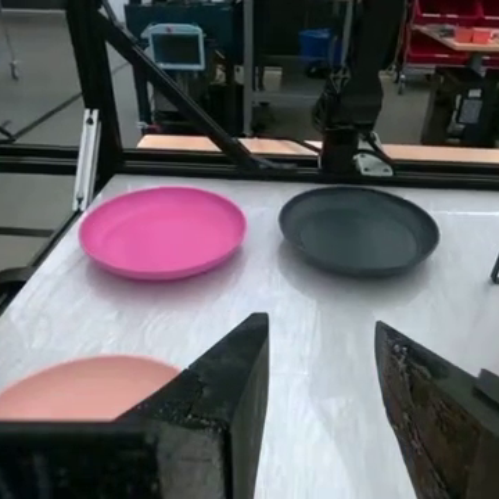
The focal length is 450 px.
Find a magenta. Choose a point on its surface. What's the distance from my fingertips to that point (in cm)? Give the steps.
Where the fingertips would meet: pixel (315, 327), depth ~ 10.9 cm
Magenta: pixel (162, 229), depth ~ 54.5 cm
Forward = object depth - fingertip depth = 54.5 - 10.9 = 43.6 cm
Right of the fingertips ~ -14.3 cm
Down from the fingertips ~ -4.5 cm
Distance = sqrt(forward**2 + right**2 + down**2) = sqrt(43.6**2 + (-14.3)**2 + (-4.5)**2) = 46.1 cm
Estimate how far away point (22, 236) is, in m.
1.866
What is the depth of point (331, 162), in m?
0.660
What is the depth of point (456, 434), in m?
0.066
